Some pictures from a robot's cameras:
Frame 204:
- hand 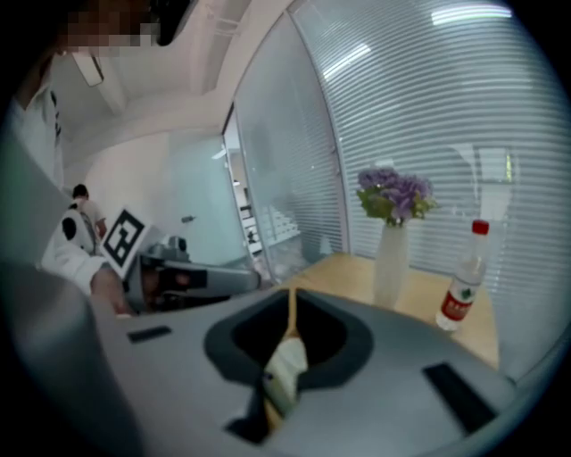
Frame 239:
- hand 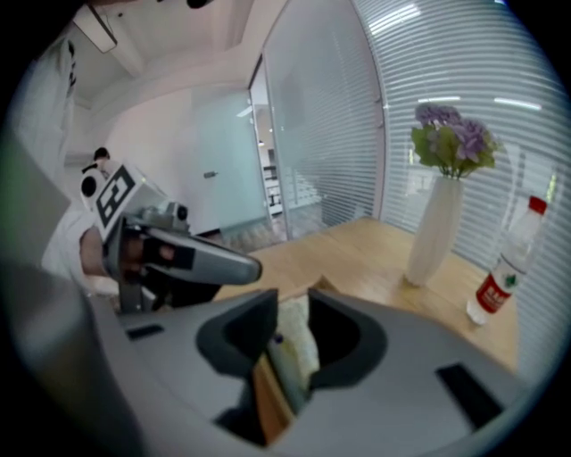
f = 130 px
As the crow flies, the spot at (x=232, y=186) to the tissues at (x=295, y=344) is 213.7 cm.
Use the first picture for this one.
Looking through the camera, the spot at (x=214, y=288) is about 11.8 cm away.
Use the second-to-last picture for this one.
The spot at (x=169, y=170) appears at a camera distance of 147.8 cm.
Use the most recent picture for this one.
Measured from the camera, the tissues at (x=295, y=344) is 9.4 cm away.
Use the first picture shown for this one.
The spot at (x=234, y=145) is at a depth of 202.8 cm.
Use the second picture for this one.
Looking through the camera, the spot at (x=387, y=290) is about 20.8 cm away.
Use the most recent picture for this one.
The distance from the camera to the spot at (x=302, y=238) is 41.5 cm.
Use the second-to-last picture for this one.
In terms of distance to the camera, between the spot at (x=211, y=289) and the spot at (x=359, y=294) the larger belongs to the spot at (x=359, y=294).
